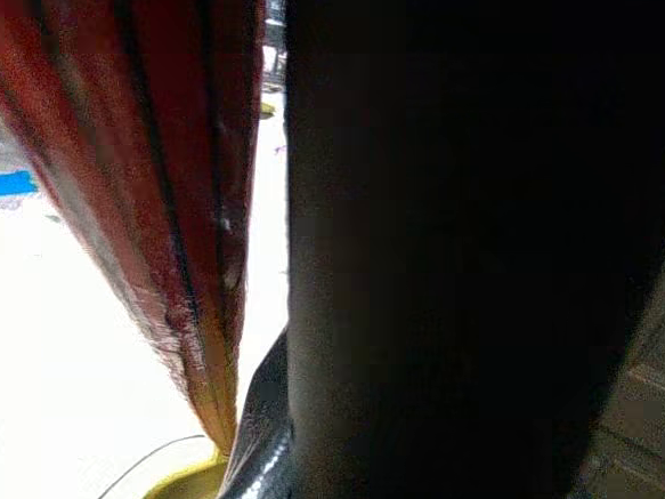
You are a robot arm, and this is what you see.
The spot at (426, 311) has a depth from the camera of 6 centimeters.
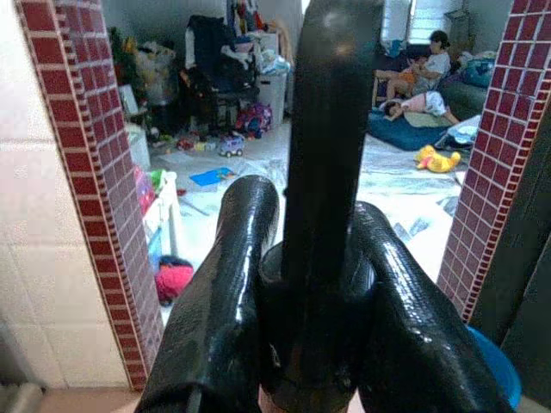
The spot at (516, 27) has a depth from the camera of 73 centimeters.
